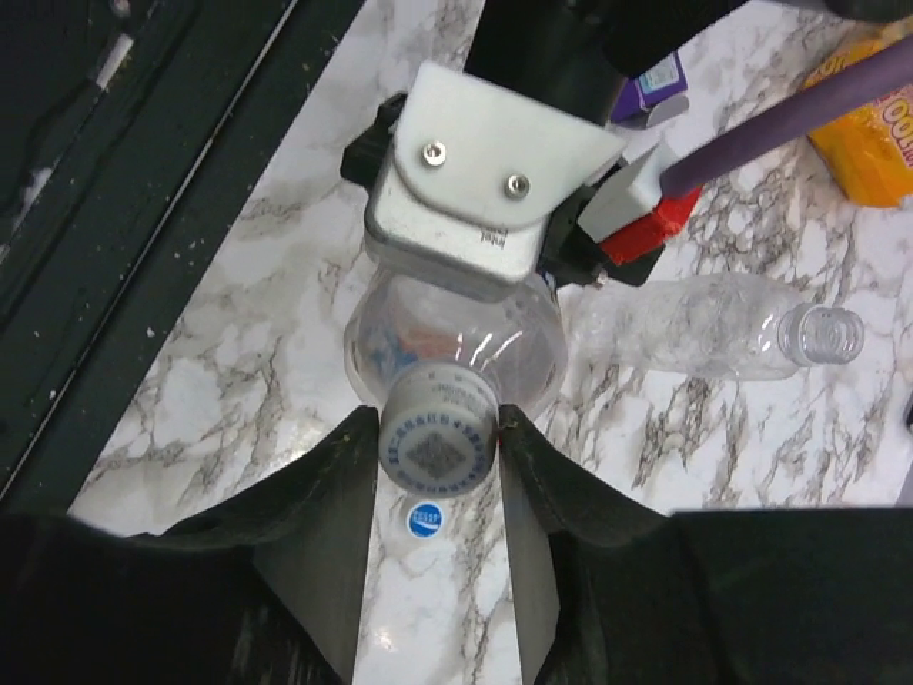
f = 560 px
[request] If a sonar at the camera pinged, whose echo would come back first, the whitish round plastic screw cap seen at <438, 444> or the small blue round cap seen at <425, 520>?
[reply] the whitish round plastic screw cap
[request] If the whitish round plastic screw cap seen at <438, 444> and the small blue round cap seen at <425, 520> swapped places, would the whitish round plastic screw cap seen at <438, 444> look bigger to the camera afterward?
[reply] no
